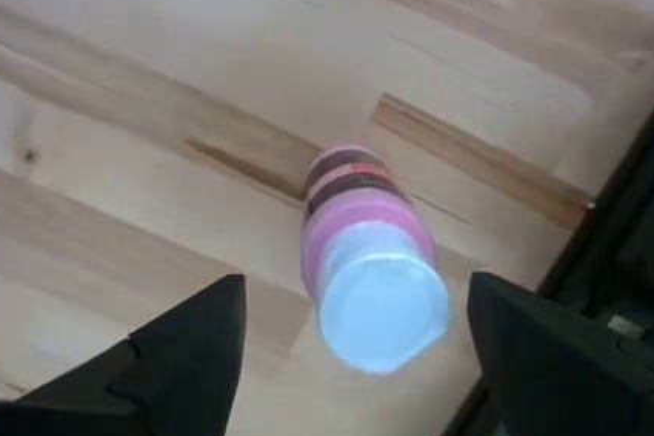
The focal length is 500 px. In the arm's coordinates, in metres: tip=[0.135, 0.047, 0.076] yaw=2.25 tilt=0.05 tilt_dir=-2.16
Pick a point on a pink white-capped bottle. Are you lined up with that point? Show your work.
Pink white-capped bottle: at (363, 271)
Spot straight below the gripper: (371, 298)
Gap right in the image ~ -0.003 m
Gap up in the image ~ 0.011 m
Image right, in the arm's axes = (cos(yaw), sin(yaw)) = (cos(2.25), sin(2.25)) = (-0.628, 0.778)
Image up, in the arm's axes = (-sin(yaw), cos(yaw)) = (-0.778, -0.628)
Move = gap right * image right + gap up * image up = -0.003 * (-0.628, 0.778) + 0.011 * (-0.778, -0.628) = (-0.007, -0.009) m
Target = tip + move = (0.135, 0.047) + (-0.007, -0.009) = (0.128, 0.038) m
Length of the move = sqrt((-0.007)**2 + (-0.009)**2) = 0.011 m
Lined up (within 0.02 m)? 0.011 < 0.02, so yes
